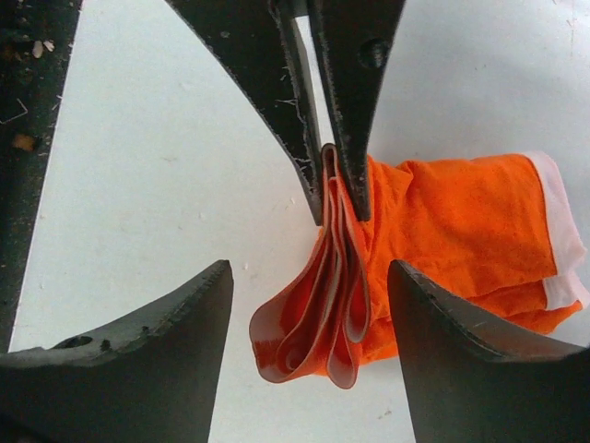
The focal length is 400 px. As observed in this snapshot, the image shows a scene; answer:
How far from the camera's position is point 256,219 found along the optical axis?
0.680 ft

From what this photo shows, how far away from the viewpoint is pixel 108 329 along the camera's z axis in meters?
0.085

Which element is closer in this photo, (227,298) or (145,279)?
(227,298)

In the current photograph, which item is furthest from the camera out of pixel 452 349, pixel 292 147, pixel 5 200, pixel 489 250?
pixel 489 250

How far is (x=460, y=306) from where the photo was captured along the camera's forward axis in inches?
3.77

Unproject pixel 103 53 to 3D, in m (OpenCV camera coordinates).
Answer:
(-0.091, -0.080, 0.192)

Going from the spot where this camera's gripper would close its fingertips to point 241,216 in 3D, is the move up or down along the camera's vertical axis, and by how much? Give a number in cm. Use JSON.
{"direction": "up", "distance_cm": 2.0}

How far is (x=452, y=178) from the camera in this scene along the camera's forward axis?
0.217 m

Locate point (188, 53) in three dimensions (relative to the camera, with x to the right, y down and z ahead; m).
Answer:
(-0.054, -0.085, 0.204)

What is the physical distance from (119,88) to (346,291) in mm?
146

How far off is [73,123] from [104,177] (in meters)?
0.028

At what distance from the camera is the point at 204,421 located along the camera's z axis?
4.46 inches

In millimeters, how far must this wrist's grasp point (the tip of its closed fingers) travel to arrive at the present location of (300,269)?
63

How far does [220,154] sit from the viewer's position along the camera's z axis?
0.671 ft

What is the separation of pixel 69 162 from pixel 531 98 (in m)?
0.288

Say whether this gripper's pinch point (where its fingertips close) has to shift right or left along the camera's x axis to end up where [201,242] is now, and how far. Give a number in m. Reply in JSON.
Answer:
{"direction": "left", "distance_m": 0.052}

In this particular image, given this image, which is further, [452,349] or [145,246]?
[145,246]

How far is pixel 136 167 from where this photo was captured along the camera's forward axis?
192 millimetres

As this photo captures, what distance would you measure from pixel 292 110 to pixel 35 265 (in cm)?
14.1

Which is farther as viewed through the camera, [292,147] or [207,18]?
[292,147]

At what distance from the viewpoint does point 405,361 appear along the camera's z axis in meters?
0.122

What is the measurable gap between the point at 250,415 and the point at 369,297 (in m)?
0.107

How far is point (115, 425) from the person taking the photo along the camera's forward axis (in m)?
0.065

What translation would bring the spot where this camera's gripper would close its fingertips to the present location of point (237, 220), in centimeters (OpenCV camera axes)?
(-3.5, -1.8, 5.5)

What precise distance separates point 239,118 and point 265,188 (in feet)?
0.128

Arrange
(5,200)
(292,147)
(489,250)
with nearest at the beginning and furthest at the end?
1. (292,147)
2. (5,200)
3. (489,250)

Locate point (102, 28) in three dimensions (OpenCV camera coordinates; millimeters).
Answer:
(-92, -93, 193)
